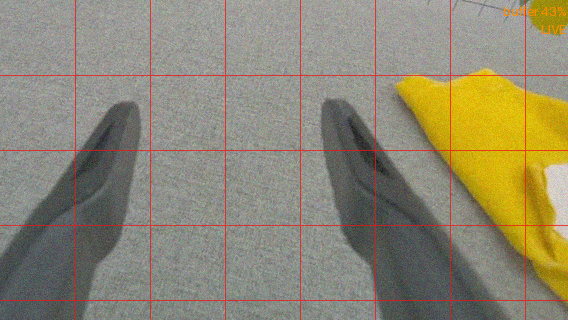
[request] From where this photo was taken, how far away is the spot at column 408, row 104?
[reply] 29.2 centimeters.
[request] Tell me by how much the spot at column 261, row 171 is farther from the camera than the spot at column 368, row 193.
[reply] 15.4 centimeters.
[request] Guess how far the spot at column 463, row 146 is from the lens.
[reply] 26.4 centimeters.
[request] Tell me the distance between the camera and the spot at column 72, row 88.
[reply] 25.3 centimeters.
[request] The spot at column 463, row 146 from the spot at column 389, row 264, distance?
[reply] 20.4 centimeters.
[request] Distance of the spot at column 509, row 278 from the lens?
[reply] 22.6 centimeters.
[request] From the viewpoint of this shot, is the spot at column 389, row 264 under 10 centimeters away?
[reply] Yes.
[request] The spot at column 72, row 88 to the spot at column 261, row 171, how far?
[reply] 12.0 centimeters.
